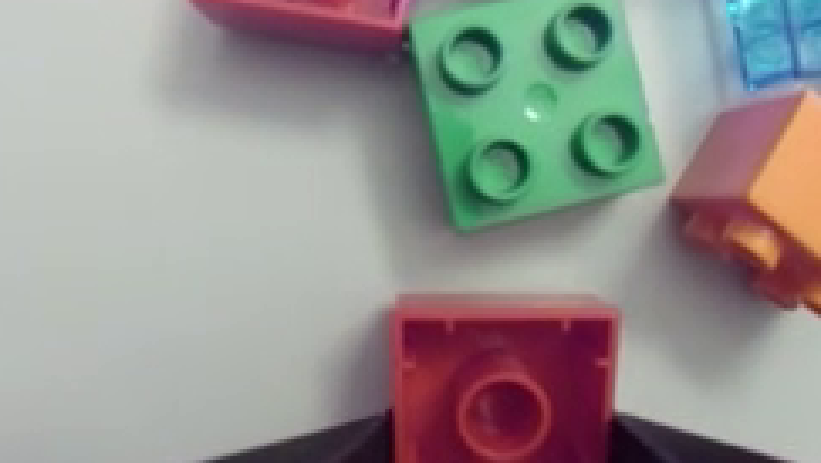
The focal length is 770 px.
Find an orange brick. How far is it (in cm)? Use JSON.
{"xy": [795, 201], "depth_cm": 10.2}
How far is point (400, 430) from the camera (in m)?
0.101
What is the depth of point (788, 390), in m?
0.135
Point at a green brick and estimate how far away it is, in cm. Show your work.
Location: (525, 62)
Opposite edges: (509, 2), (560, 209)
Apparent size = sqrt((560 - 509)^2 + (209 - 2)^2) = 213 px
Actual size: about 3.1 cm
Depth = focal length * actual size / apparent size = 770 * 3.1 / 213 = 11.2 cm
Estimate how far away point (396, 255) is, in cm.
12.5
